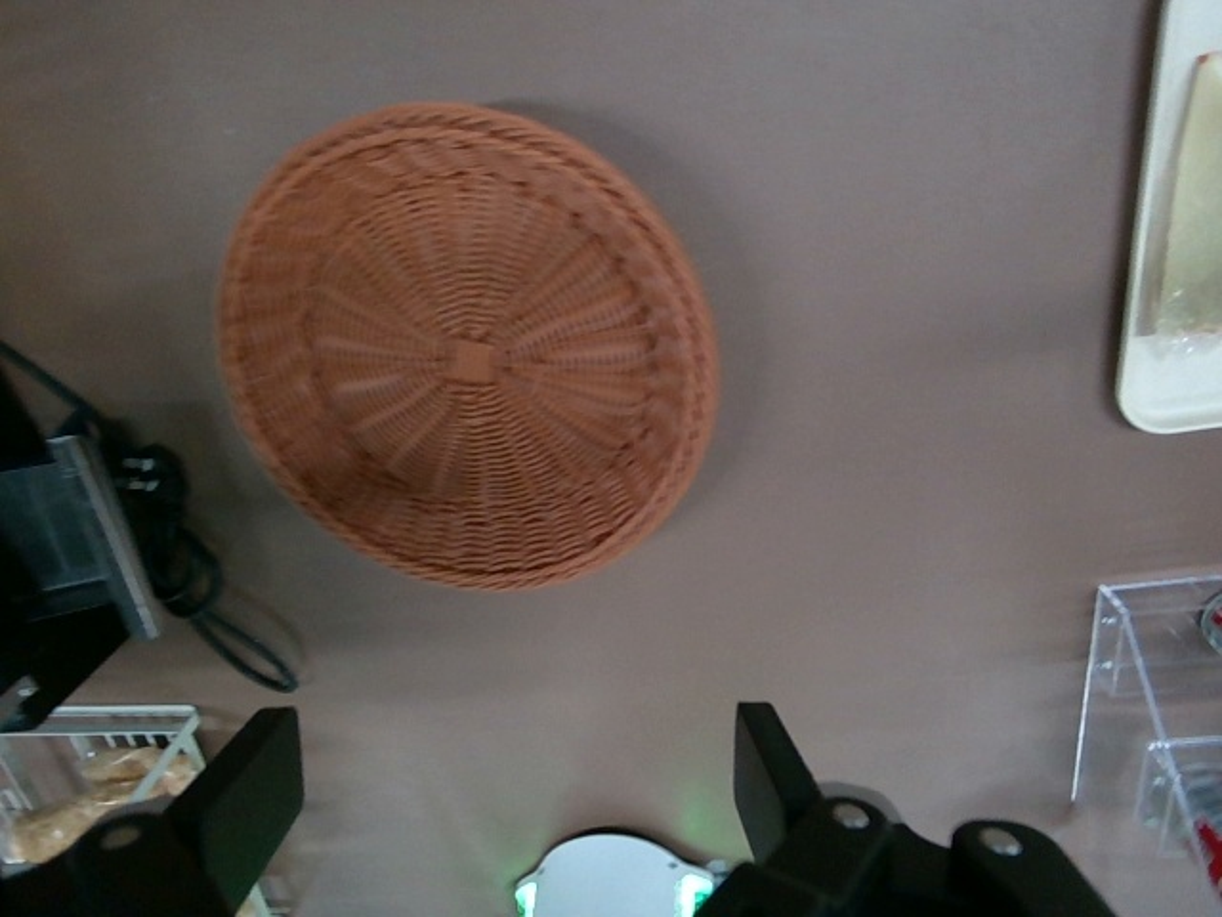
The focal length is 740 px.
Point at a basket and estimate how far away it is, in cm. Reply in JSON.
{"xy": [468, 352], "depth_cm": 46.1}
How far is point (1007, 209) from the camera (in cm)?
41.5
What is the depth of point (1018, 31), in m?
0.377
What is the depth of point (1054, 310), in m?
0.438
